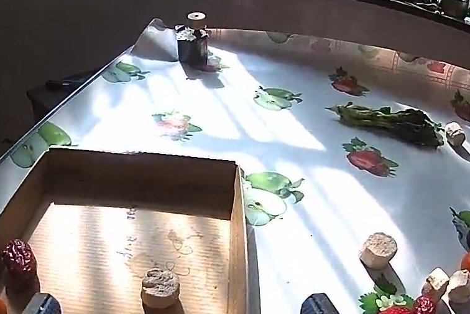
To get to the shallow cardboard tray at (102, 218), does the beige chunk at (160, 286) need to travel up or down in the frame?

up

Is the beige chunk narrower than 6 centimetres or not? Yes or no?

Yes.

